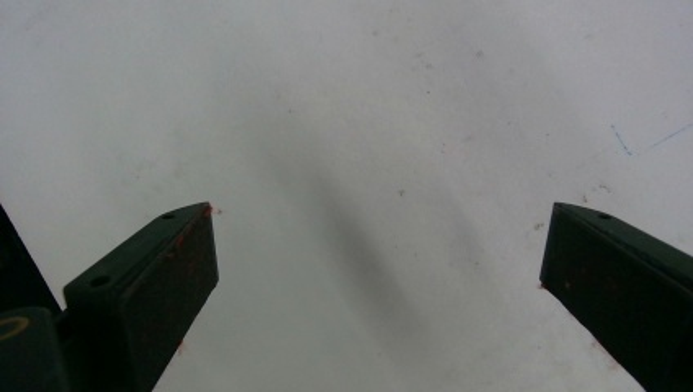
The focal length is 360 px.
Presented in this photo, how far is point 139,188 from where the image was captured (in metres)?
0.172

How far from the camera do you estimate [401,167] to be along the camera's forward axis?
0.507ft

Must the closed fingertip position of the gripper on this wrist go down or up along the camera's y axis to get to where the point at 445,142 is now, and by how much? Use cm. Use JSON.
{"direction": "up", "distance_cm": 2.9}

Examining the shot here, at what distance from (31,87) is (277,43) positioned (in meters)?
0.129

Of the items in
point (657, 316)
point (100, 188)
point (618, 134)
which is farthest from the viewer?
point (100, 188)

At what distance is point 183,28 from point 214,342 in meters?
0.149

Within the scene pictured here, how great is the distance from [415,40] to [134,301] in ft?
0.461

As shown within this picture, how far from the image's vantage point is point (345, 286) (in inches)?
6.31

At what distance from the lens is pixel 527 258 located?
0.491 feet

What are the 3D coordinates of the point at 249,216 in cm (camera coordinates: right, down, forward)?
(-4.5, 1.0, 16.4)

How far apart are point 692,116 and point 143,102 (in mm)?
236

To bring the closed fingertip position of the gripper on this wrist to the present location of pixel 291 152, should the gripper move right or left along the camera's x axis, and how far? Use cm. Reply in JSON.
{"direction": "left", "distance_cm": 3.3}

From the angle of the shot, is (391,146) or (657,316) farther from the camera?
(391,146)

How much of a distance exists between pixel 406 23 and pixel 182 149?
0.382 feet

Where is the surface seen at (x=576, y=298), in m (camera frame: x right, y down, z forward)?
(0.054, 0.024, 0.083)

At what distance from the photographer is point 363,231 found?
0.158 m

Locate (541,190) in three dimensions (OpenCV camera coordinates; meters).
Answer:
(0.082, -0.002, 0.148)

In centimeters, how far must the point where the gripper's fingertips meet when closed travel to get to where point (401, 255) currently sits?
5.0

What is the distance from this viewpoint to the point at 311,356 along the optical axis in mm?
164

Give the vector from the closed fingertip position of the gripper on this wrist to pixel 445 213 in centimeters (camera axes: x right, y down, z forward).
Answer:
(3.4, 0.1, 4.1)

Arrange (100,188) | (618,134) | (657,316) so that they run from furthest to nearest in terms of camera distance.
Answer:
(100,188) > (618,134) > (657,316)

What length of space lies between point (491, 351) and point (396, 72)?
0.418ft

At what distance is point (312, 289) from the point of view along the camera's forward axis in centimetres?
16.2

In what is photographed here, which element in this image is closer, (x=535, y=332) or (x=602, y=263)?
(x=602, y=263)

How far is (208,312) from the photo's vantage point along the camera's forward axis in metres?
0.170

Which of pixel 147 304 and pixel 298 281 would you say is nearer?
pixel 147 304

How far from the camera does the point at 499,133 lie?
0.489 ft
